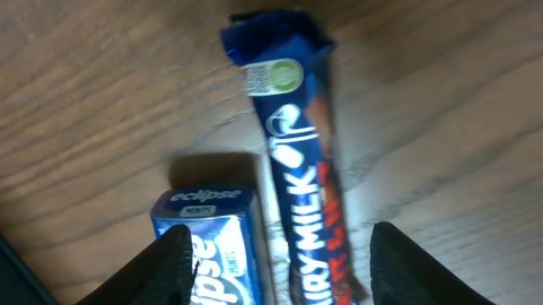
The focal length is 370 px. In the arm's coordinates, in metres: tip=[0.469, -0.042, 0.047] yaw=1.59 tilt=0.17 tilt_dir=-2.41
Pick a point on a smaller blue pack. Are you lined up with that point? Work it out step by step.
Smaller blue pack: at (218, 210)
Where the gripper would land: (285, 198)
Error right in the image ~ -0.026 m
Error up in the image ~ -0.012 m
Image right, in the arm's axes = (cos(yaw), sin(yaw)) = (cos(1.59), sin(1.59)) = (-0.019, 1.000)
Image up, in the arm's axes = (-sin(yaw), cos(yaw)) = (-1.000, -0.019)
Move = error right * image right + error up * image up = -0.026 * (-0.019, 1.000) + (-0.012) * (-1.000, -0.019) = (0.012, -0.026) m
Goal = tip + move = (0.469, -0.042) + (0.012, -0.026) = (0.481, -0.068) m
Distance to move = sqrt(0.012**2 + (-0.026)**2) = 0.029 m
Lined up (within 0.02 m)? 0.029 >= 0.02, so no
